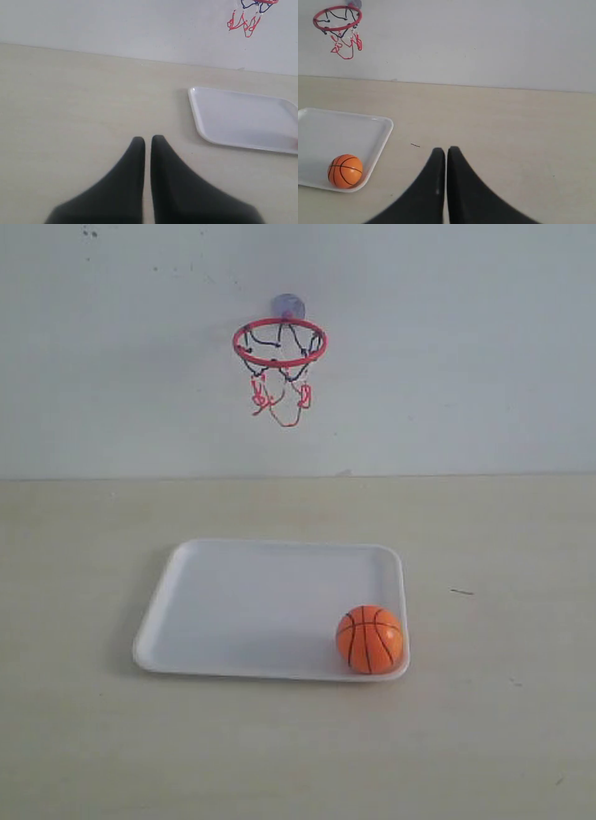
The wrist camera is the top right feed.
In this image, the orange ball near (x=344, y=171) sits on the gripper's left.
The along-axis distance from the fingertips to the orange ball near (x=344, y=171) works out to 0.24 metres.
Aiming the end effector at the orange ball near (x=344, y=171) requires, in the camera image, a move down.
